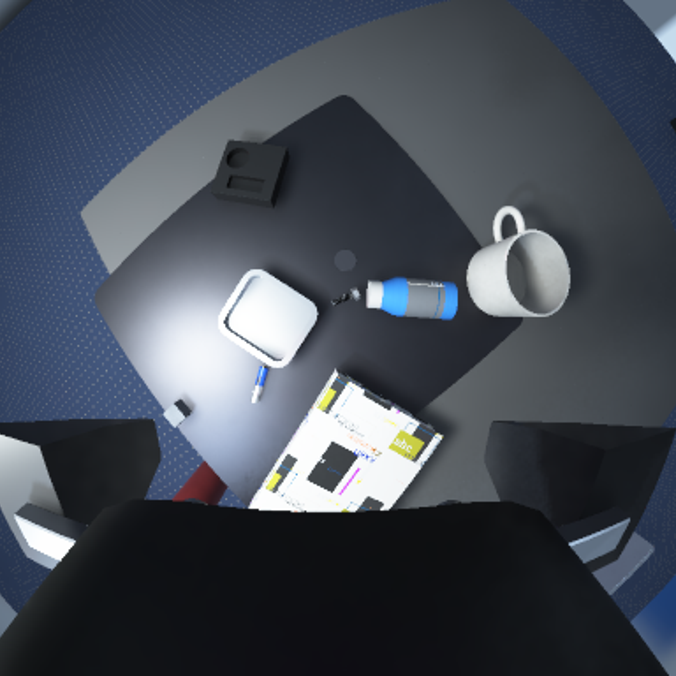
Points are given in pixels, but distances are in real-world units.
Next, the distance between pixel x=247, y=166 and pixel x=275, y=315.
18.0 cm
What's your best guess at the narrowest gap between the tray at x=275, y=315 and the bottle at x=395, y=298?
5.5 cm
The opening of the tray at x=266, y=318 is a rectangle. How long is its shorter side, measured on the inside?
7.0 cm
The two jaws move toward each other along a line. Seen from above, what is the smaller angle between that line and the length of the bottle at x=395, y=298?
3°
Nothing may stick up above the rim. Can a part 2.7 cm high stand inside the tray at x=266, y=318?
no
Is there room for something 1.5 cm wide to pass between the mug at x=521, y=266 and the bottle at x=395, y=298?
yes
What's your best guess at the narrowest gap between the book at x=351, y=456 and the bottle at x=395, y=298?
7.8 cm
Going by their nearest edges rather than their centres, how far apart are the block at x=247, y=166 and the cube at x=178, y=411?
25.4 cm
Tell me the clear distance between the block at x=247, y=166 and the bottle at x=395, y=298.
14.1 cm
